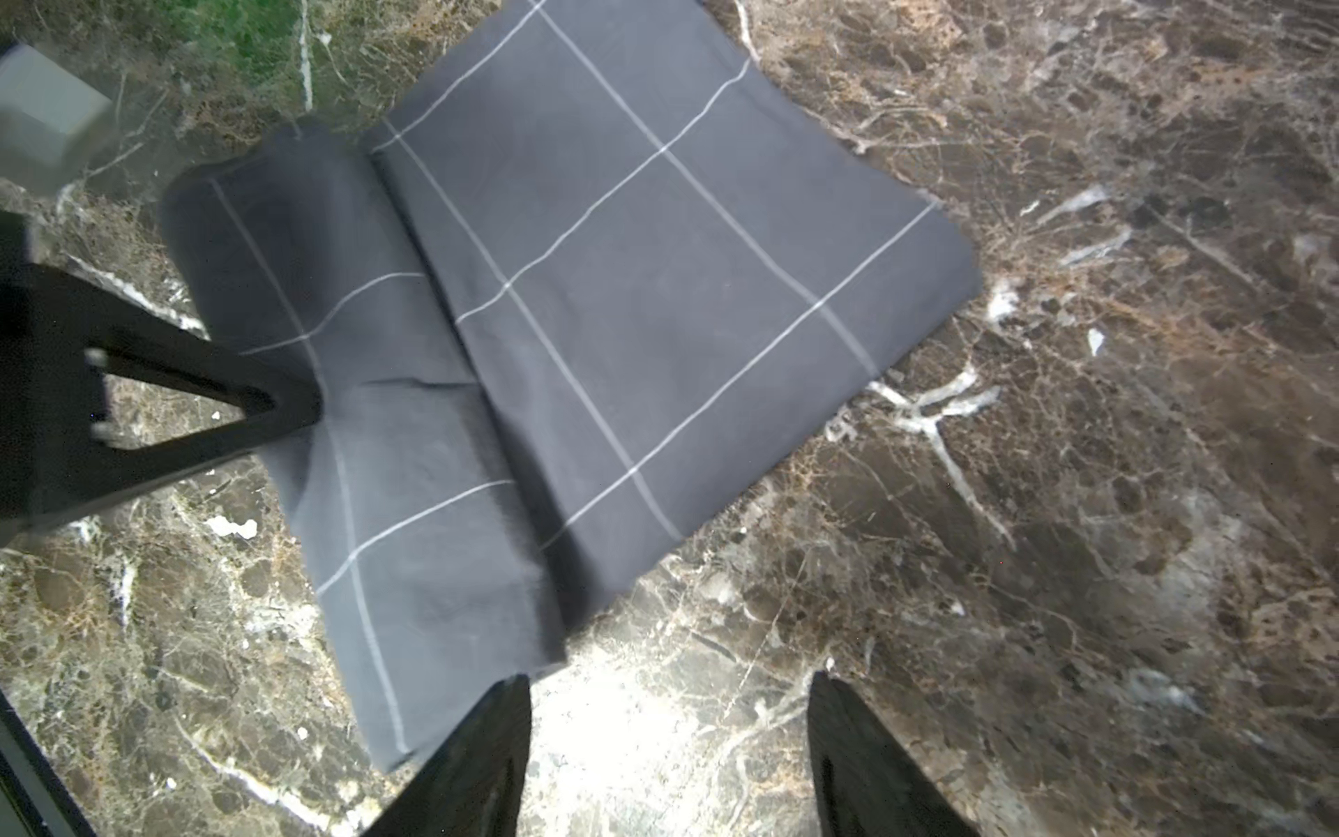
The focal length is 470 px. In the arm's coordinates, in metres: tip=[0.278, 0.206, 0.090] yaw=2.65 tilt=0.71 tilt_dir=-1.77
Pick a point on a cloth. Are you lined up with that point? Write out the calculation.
Cloth: at (597, 277)
Spot straight below the gripper: (717, 625)
Offset right in the picture ≈ -0.045 m
Offset up in the picture ≈ 0.124 m
Picture right, in the arm's axes = (cos(yaw), sin(yaw)) = (cos(2.65), sin(2.65)) = (-0.882, 0.472)
Picture up, in the arm's axes = (-sin(yaw), cos(yaw)) = (-0.472, -0.882)
Move = offset right × picture right + offset up × picture up = -0.045 × (-0.882, 0.472) + 0.124 × (-0.472, -0.882) = (-0.019, -0.131) m
Target = tip + move = (0.278, 0.206) + (-0.019, -0.131) = (0.259, 0.075) m
Length of the move = √((-0.019)² + (-0.131)²) = 0.132 m
Lined up (within 0.02 m)? 0.132 ≥ 0.02, so no
